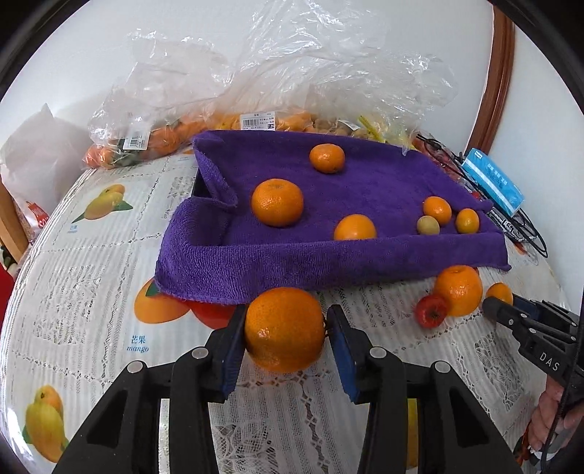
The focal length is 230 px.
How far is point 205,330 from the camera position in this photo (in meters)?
0.12

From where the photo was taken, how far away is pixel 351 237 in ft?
0.49

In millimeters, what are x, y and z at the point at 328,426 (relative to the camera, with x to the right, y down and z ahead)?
(22, 93, 92)

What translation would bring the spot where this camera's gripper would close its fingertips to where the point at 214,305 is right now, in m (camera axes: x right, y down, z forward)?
(-0.046, -0.001, 0.004)

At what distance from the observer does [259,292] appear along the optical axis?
0.13 m

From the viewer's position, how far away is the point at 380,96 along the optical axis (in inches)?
9.43

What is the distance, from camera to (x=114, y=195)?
199mm

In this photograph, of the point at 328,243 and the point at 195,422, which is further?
the point at 328,243

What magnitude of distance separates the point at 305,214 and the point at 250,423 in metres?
0.17

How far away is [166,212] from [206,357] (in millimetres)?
163

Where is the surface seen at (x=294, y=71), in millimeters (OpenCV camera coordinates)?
(9, -244, 228)

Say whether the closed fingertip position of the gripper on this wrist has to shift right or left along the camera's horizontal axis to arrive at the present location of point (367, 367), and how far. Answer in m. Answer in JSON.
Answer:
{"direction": "right", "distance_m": 0.029}

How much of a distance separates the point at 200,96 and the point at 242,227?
0.16 meters

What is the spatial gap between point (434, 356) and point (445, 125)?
2.073ft

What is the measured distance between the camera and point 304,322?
9.2 centimetres

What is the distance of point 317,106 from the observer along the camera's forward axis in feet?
0.99

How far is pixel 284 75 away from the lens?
23.4 cm

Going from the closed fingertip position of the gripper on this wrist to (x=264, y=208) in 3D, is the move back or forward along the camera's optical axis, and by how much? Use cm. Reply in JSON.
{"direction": "forward", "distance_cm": 3.4}

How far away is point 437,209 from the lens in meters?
0.20

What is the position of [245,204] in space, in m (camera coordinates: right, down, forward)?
(-0.038, -0.044, 0.198)

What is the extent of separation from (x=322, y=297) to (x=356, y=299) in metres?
0.03

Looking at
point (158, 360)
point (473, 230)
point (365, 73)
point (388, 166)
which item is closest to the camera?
point (158, 360)

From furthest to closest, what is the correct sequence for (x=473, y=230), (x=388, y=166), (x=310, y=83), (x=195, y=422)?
(x=388, y=166)
(x=310, y=83)
(x=473, y=230)
(x=195, y=422)

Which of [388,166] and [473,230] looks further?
[388,166]

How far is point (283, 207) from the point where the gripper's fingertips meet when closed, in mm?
77

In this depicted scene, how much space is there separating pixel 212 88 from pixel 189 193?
0.12 m
